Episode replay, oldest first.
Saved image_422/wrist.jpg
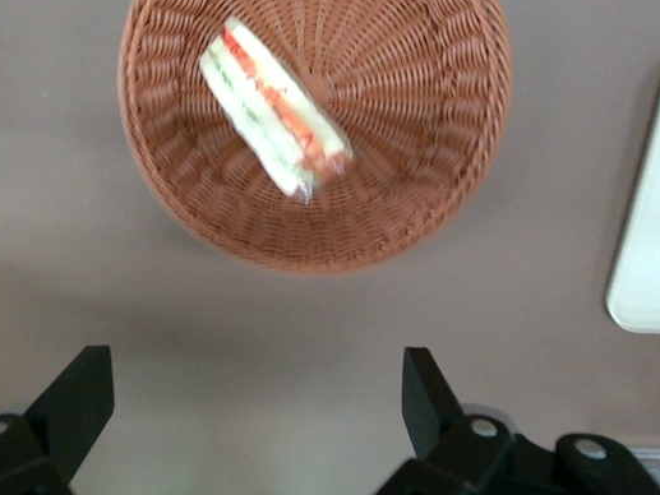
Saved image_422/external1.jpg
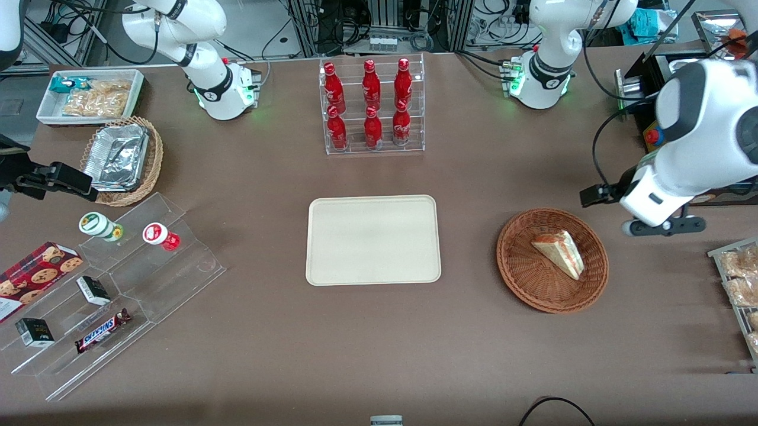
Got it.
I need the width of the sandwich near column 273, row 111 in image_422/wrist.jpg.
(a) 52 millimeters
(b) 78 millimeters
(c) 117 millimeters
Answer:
a
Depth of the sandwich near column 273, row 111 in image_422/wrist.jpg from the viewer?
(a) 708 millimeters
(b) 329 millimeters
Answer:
b
